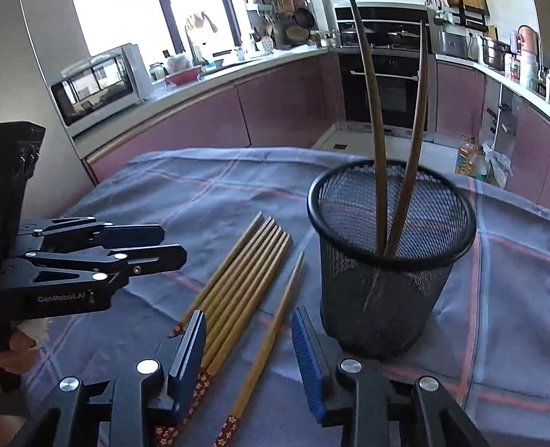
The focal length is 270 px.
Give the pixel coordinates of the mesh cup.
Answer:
(389, 263)

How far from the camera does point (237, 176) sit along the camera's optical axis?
0.36m

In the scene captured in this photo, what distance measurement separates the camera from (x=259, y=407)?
13.6 cm

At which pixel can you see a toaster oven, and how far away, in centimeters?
[97,84], 66.0 centimeters

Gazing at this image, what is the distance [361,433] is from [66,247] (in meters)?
0.21

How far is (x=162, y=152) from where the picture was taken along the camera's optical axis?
1.639ft

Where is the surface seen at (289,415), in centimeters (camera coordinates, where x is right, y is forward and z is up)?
(1.2, 13.0, -11.3)

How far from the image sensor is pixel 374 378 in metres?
0.07

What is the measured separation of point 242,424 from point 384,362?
0.10 meters

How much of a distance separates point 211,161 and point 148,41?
1465 mm

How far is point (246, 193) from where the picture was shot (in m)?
0.32

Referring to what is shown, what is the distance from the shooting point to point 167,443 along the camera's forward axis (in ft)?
0.38

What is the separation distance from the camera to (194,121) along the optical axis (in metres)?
0.88

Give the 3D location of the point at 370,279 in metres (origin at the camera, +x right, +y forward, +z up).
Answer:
(0.041, 0.107, -0.023)

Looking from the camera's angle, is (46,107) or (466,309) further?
(46,107)

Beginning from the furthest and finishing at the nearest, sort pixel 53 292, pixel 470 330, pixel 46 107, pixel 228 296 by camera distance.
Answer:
pixel 46 107
pixel 228 296
pixel 470 330
pixel 53 292

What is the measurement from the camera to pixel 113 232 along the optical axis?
180 mm

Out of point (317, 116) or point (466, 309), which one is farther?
point (317, 116)

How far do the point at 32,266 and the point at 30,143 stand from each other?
0.255ft
